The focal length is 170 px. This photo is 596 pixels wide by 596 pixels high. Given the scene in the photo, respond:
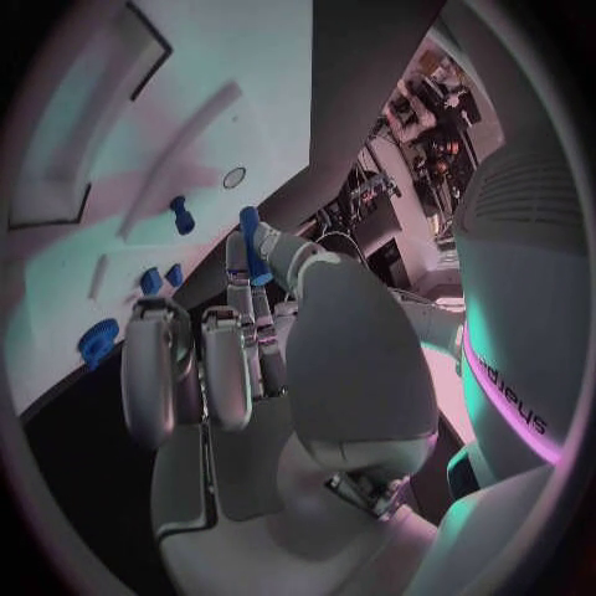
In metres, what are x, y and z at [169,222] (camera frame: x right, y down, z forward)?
(-0.100, -0.048, 0.107)

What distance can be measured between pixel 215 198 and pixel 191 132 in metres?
0.069

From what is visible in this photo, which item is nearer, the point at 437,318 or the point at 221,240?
the point at 221,240

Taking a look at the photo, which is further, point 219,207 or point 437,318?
point 437,318

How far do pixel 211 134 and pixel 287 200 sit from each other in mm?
226

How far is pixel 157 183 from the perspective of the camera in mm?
70

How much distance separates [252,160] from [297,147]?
0.193 ft

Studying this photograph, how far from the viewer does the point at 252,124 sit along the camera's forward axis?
0.300ft

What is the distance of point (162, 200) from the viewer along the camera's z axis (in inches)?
3.29

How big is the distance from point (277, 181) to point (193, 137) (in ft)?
0.466

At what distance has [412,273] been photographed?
110.20 inches

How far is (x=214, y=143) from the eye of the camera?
0.081 m

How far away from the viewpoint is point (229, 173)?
4.60 inches

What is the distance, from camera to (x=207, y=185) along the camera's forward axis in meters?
0.109

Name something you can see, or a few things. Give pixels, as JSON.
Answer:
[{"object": "small blue peg", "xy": [250, 230]}]

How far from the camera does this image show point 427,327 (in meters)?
0.344

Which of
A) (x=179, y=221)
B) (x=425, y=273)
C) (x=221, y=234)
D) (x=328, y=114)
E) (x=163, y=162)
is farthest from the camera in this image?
(x=425, y=273)

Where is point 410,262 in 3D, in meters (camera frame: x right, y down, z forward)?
(2.219, -0.541, 2.741)
